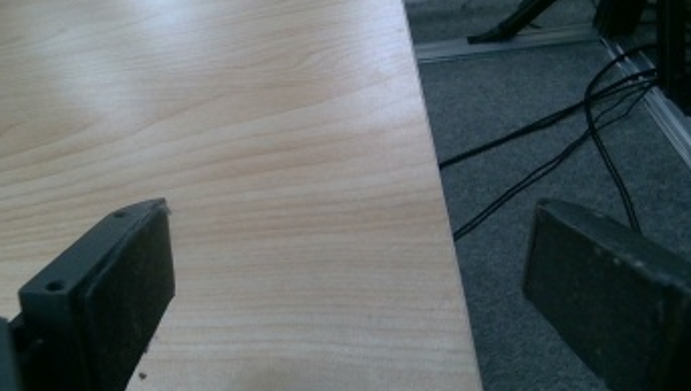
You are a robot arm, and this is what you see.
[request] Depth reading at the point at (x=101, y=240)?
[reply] 0.075 metres.
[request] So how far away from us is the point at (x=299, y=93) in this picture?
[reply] 0.196 metres.
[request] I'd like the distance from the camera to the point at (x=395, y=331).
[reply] 0.124 metres.
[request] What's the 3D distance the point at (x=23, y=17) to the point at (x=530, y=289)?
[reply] 0.368 metres.
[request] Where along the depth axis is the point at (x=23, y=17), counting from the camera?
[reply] 0.296 metres.
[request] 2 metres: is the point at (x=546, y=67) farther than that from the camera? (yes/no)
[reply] No.
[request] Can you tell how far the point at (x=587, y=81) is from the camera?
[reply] 1.171 metres.
